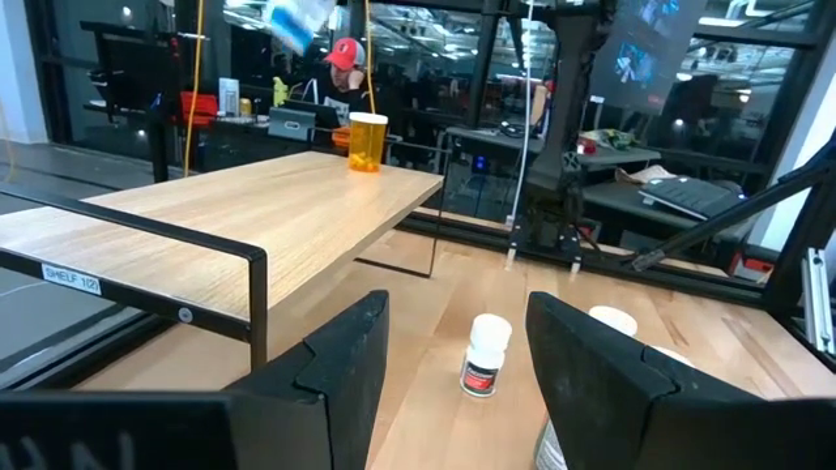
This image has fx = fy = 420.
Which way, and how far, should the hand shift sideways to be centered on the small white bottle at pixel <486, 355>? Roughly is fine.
It's 0.05 m to the right.

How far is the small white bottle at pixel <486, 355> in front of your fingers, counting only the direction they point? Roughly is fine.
Estimated 0.21 m.

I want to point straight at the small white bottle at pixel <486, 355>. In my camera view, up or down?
Go down to aim at the small white bottle at pixel <486, 355>.

